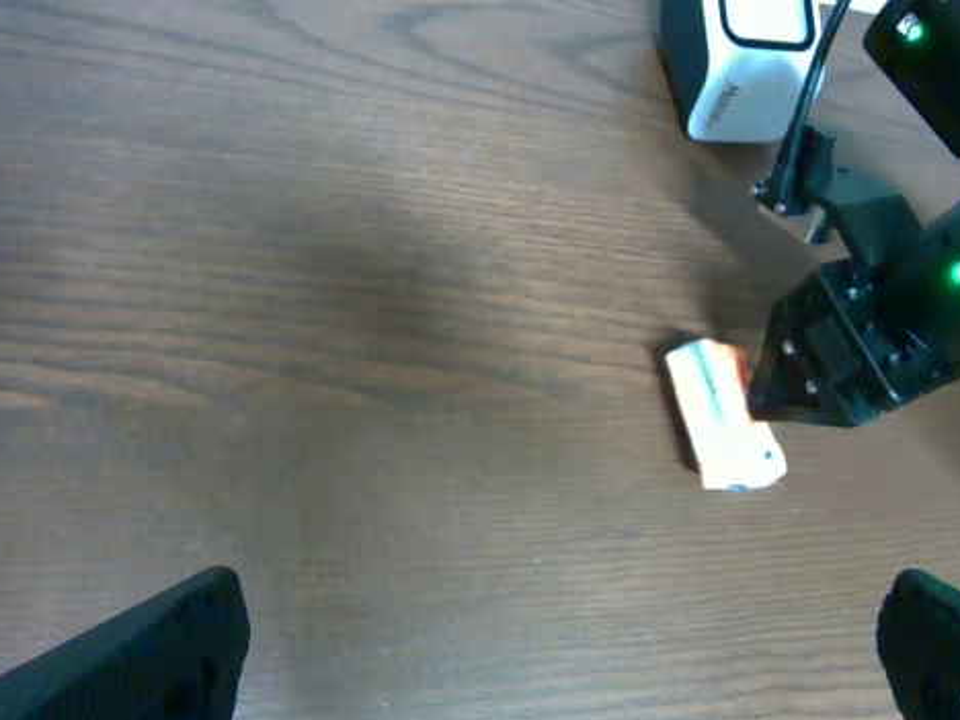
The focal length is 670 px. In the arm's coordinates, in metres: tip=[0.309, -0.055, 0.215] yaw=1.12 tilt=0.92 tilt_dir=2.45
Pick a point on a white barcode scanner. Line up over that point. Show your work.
White barcode scanner: at (733, 42)
Going straight down, the gripper lands at: (408, 650)
Error right in the image ≈ 0.152 m
Error up in the image ≈ 0.338 m
Image right, in the arm's axes = (cos(yaw), sin(yaw)) = (cos(1.12), sin(1.12)) = (0.436, 0.900)
Image up, in the arm's axes = (-sin(yaw), cos(yaw)) = (-0.900, 0.436)
Move = error right · image right + error up · image up = 0.152 · (0.436, 0.900) + 0.338 · (-0.900, 0.436) = (-0.238, 0.284) m
Goal = tip + move = (0.309, -0.055) + (-0.238, 0.284) = (0.071, 0.229) m
Distance to move = √((-0.238)² + 0.284²) = 0.371 m
Lined up already (within 0.02 m)? 0.371 ≥ 0.02, so no
